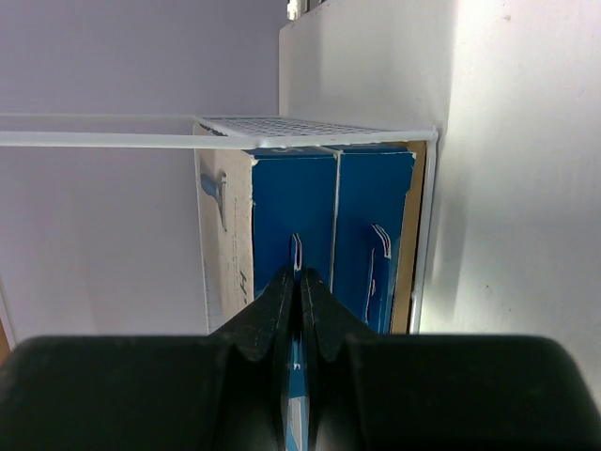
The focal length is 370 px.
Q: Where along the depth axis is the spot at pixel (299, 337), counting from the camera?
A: about 0.129 m
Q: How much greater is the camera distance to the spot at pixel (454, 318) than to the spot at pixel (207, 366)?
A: about 0.124 m
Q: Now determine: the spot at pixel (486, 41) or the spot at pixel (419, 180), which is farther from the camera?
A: the spot at pixel (419, 180)
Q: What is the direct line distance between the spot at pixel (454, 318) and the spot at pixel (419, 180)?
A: about 0.061 m
